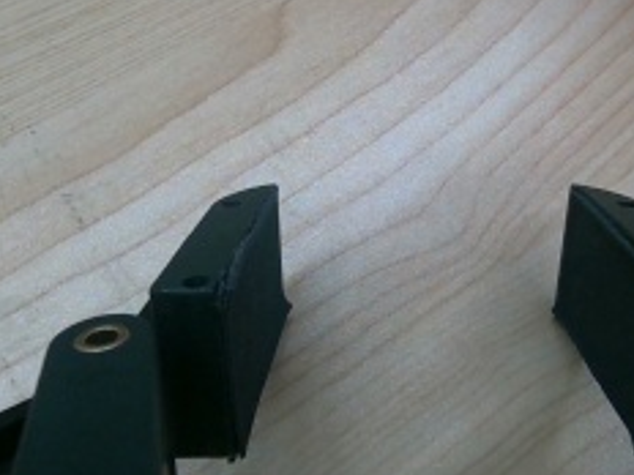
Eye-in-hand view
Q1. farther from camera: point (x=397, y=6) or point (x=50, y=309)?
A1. Point (x=397, y=6).

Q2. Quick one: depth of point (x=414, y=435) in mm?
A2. Approx. 98 millimeters.

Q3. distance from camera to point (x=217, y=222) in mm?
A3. Approx. 86 millimeters.

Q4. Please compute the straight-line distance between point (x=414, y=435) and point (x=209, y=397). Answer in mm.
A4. Approx. 40 millimeters.

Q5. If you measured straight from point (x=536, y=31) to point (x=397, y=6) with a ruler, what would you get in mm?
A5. Approx. 34 millimeters.

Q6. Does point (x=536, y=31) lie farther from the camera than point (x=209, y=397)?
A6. Yes.

